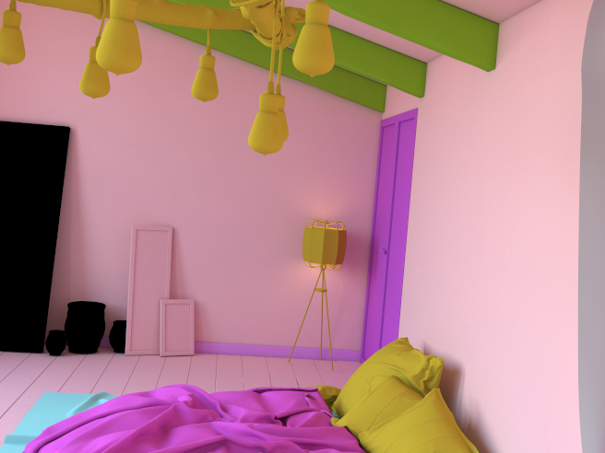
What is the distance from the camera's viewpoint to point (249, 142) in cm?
234

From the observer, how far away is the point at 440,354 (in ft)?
18.7

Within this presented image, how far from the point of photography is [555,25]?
4023mm

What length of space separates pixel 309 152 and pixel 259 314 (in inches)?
69.8

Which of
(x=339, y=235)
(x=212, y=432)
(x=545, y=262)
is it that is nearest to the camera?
(x=545, y=262)

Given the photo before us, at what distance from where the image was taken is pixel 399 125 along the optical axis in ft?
25.2

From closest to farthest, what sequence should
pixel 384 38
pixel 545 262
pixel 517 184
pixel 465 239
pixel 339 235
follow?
pixel 545 262 → pixel 517 184 → pixel 465 239 → pixel 384 38 → pixel 339 235

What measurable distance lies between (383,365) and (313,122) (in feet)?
12.2

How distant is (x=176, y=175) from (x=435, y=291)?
3522mm

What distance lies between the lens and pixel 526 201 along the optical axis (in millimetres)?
4264

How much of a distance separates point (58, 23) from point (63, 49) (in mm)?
262

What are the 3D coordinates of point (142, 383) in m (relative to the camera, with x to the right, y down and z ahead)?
(-1.38, 1.35, 7.21)

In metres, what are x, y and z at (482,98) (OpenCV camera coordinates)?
(1.15, -0.82, 5.14)

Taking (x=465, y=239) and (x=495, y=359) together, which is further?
(x=465, y=239)

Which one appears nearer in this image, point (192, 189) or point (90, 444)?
point (90, 444)

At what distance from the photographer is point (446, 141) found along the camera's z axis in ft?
19.5

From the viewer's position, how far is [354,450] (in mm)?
4742

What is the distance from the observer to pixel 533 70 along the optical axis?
4.28 m

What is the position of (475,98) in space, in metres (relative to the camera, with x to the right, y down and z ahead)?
(1.14, -0.84, 5.29)

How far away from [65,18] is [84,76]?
5.90m

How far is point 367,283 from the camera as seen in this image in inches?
341

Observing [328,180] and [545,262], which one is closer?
[545,262]

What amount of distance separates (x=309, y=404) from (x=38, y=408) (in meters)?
2.15
